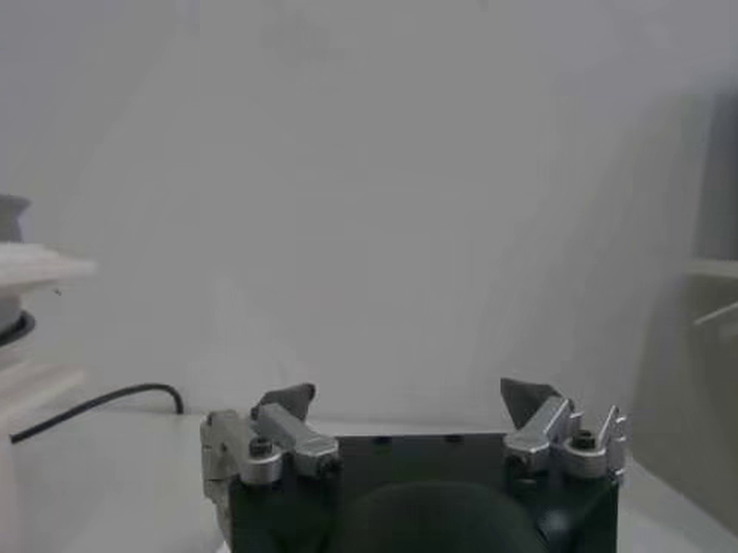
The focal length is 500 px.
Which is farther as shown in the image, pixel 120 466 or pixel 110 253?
pixel 110 253

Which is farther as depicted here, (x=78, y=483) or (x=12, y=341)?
(x=78, y=483)

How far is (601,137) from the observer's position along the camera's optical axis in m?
0.592

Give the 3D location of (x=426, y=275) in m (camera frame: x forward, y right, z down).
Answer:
(0.585, 0.068, -0.001)

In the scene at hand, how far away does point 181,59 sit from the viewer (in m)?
0.544

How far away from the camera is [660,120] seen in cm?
59.9

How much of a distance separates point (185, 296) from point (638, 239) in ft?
1.808

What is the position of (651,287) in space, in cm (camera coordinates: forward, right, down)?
(61.5, 36.4, 1.4)

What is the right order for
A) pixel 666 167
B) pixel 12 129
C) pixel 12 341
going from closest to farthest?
pixel 12 341, pixel 12 129, pixel 666 167

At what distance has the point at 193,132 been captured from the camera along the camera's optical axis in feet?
1.806

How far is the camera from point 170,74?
21.42 inches

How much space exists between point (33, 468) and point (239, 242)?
0.912ft

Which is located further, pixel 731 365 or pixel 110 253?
pixel 731 365

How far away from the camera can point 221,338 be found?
56.8cm

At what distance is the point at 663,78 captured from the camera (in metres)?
0.594

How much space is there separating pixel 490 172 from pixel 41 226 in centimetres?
50.2

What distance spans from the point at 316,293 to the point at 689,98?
1.717ft

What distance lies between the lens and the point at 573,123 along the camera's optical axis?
588mm

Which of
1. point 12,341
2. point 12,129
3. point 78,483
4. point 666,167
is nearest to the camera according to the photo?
point 12,341

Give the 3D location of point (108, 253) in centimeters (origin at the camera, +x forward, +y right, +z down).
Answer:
(55.1, -28.2, -2.5)

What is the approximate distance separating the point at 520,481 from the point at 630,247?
21.89 inches

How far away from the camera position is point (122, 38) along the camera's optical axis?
538 millimetres

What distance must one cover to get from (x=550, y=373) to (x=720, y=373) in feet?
0.801
